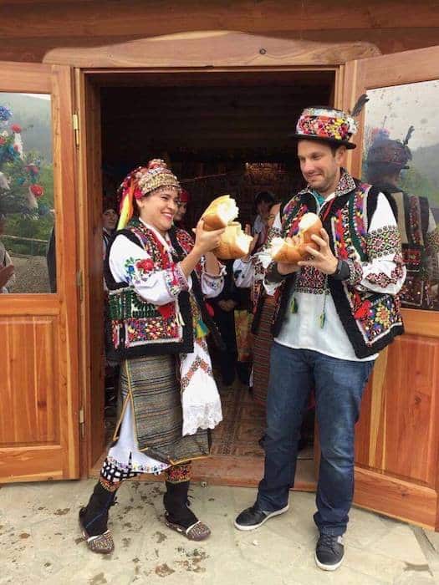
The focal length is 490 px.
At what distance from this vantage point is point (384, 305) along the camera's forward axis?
222 cm

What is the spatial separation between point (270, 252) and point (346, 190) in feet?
1.50

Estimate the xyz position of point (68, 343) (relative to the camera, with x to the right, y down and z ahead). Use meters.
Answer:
(-0.92, 0.31, 3.00)

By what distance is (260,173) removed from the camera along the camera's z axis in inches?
297

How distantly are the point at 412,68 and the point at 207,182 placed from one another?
5210 mm

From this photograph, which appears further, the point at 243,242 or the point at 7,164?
the point at 7,164

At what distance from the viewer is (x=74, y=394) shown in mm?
3051

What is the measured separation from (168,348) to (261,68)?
66.5 inches

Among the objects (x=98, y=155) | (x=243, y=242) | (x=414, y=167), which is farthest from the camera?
(x=98, y=155)

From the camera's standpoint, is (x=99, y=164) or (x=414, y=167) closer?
(x=414, y=167)

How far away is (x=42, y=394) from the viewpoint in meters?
3.04

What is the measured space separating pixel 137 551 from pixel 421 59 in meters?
2.87

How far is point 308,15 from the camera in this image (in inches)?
108

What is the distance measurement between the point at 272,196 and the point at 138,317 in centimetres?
372

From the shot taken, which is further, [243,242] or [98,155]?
[98,155]

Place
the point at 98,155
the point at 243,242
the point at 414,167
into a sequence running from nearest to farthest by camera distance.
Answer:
the point at 243,242
the point at 414,167
the point at 98,155

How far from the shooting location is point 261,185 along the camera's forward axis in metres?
7.57

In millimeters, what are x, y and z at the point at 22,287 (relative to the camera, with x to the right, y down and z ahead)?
(-1196, -28, 2984)

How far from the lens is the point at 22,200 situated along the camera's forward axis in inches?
116

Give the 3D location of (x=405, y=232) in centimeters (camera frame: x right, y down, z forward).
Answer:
(101, -32, 267)

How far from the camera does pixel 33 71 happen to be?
2801 mm

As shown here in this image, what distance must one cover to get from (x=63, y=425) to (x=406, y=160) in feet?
8.36

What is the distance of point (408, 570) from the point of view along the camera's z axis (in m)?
2.34
